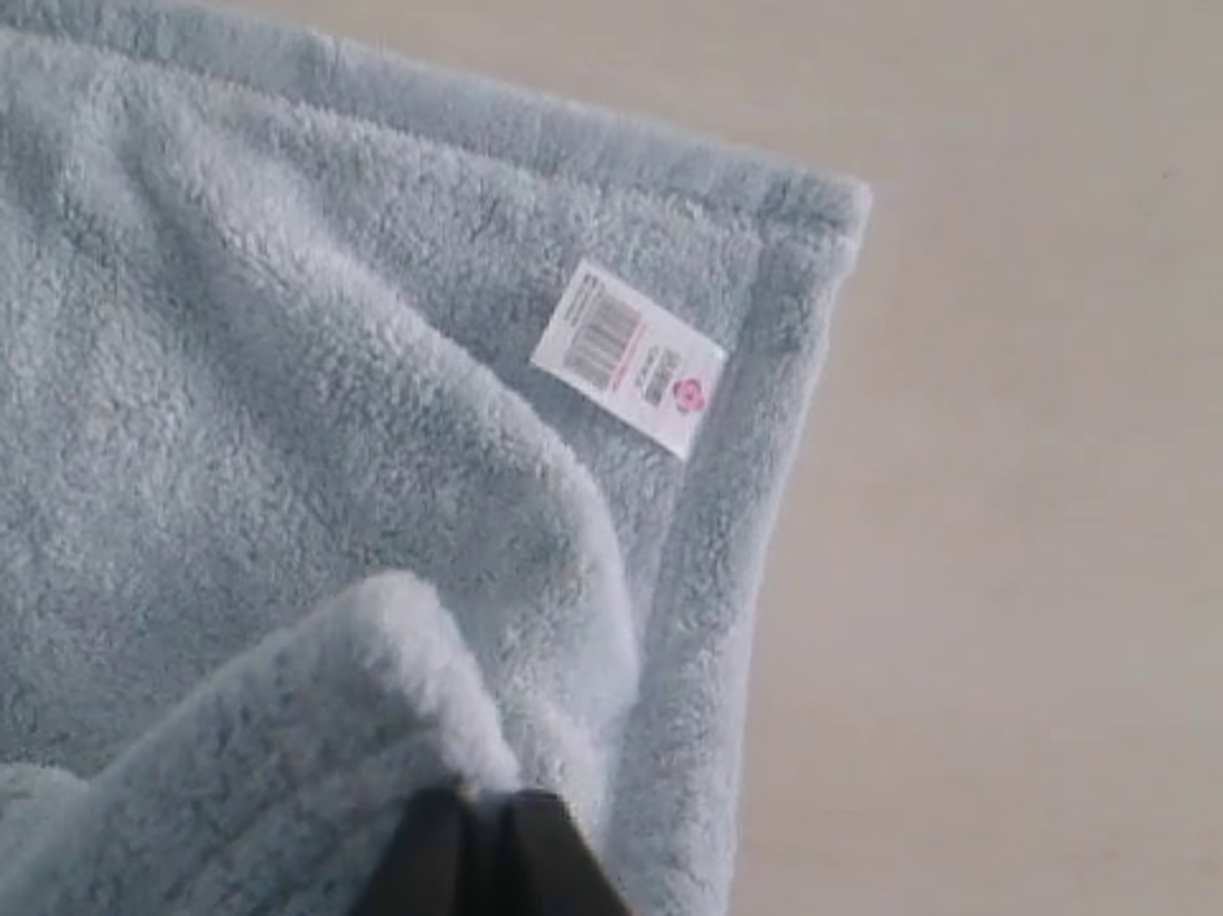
From where this photo was taken, how far away is the white label in cm? -> It's about 31.8 cm away.
depth from camera for the towel
(in cm) -> Approximately 29.9 cm.
how far is it the white label @ (629, 360) to the towel @ (67, 454)
(in cm) -> I get 14.0 cm.
What does the white label measure across in cm? -> Somewhere near 3.0 cm.
Actual length of the white label, please. (in cm) -> I'd guess 4.6 cm.
